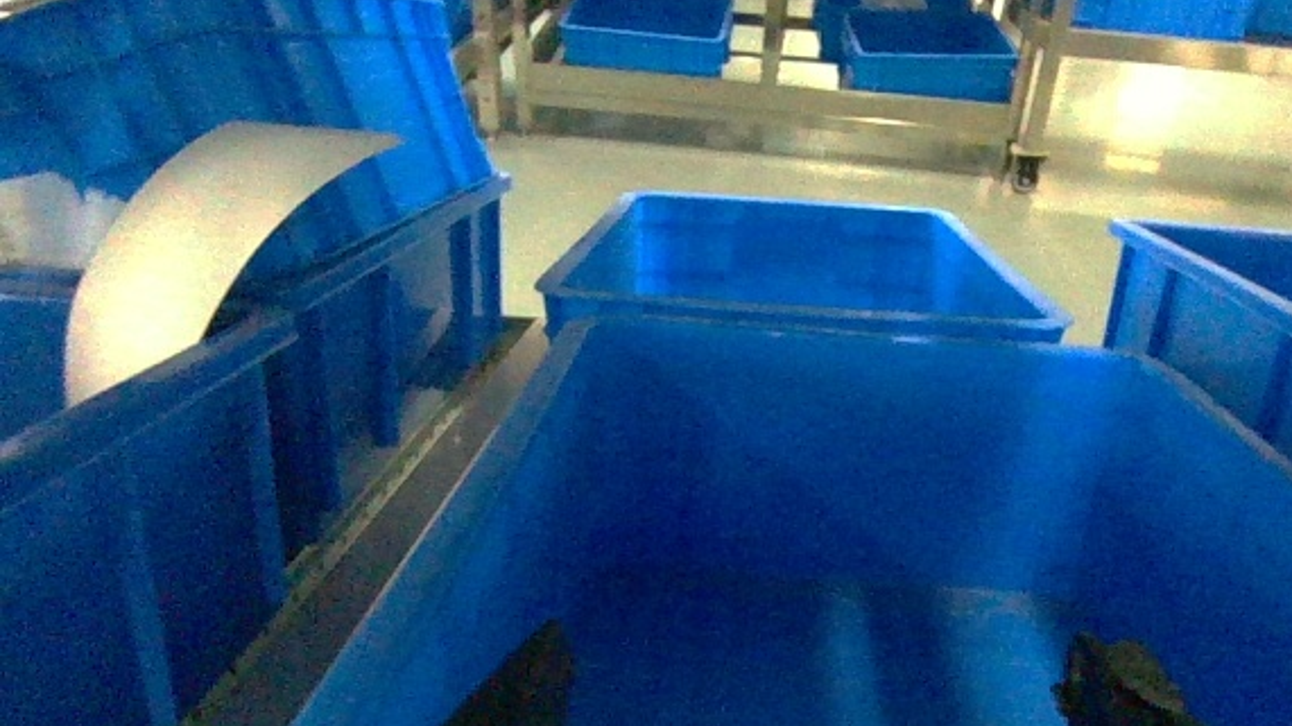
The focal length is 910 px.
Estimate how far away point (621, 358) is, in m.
0.495
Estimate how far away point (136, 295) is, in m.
0.422
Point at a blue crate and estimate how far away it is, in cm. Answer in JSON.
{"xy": [876, 268], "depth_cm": 90.7}
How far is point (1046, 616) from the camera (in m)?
0.519
